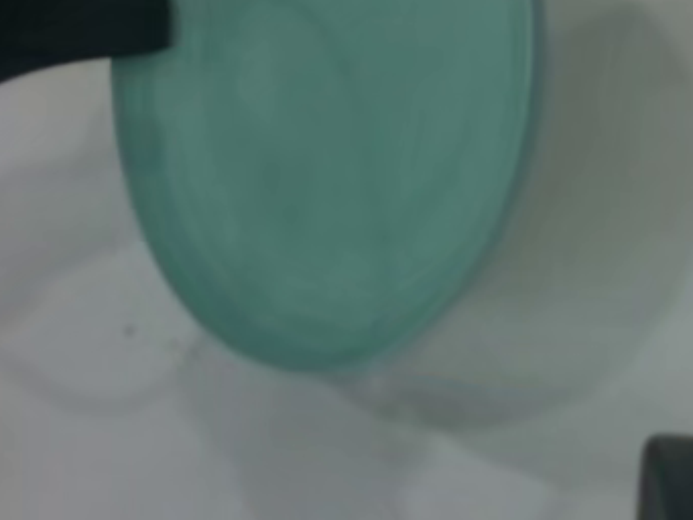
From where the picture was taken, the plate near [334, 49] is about 44.0 centimetres away.
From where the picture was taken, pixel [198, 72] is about 48.8 centimetres away.
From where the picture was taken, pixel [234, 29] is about 47.6 centimetres away.
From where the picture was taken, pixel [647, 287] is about 44.4 centimetres away.
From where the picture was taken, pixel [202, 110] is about 48.7 centimetres away.
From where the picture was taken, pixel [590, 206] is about 47.1 centimetres away.
